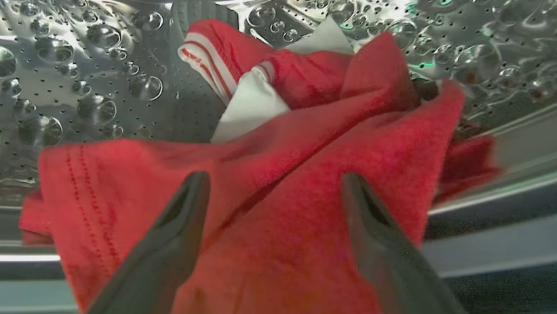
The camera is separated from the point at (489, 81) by 22 cm.
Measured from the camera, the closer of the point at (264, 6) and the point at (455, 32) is the point at (455, 32).
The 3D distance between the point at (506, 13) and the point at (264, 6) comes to 20 cm.
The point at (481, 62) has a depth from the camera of 22 cm.
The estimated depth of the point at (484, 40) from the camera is 22 cm.
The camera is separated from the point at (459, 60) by 23 cm.
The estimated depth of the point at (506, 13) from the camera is 21 cm.
